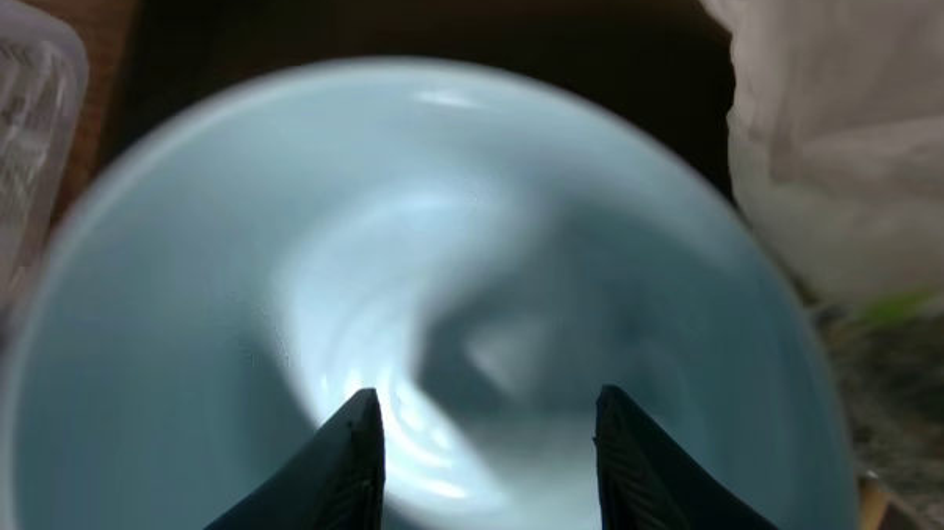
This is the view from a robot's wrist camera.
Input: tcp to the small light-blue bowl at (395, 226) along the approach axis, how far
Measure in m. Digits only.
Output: 0.05
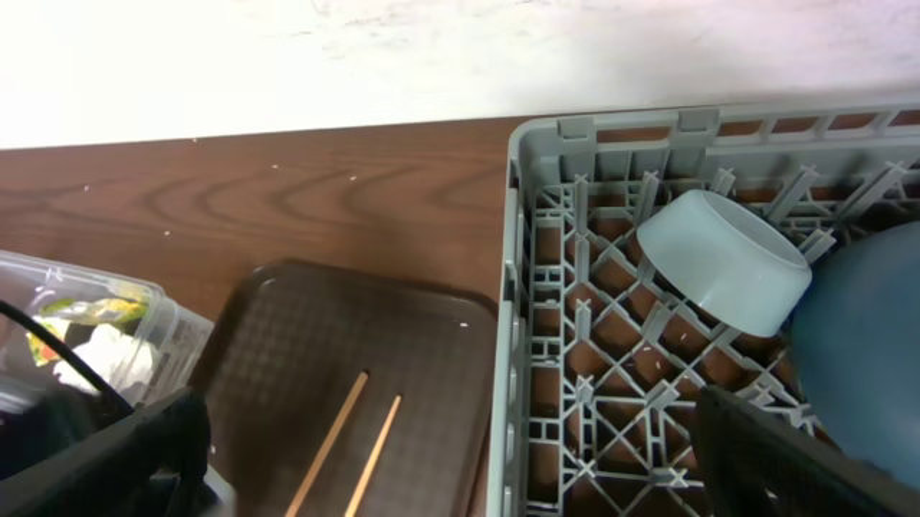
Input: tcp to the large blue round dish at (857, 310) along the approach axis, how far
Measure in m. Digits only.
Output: 0.18
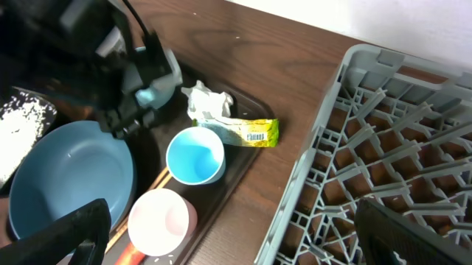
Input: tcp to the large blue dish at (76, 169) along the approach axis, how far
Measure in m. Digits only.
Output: 0.28
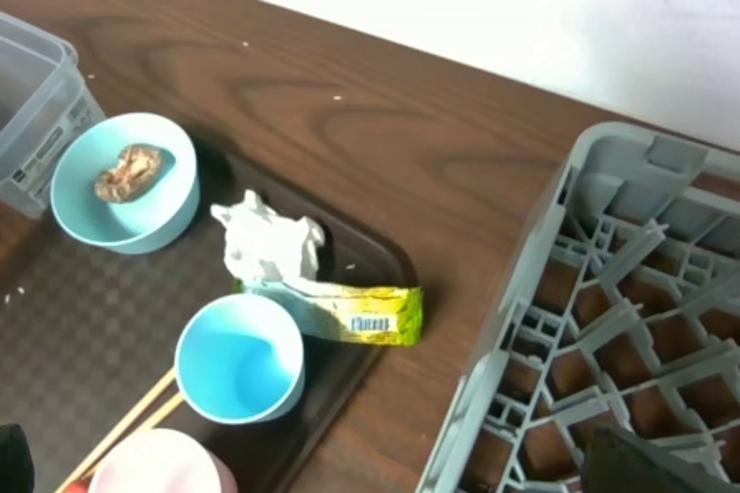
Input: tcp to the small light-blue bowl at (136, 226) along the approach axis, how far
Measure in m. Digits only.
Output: 0.36
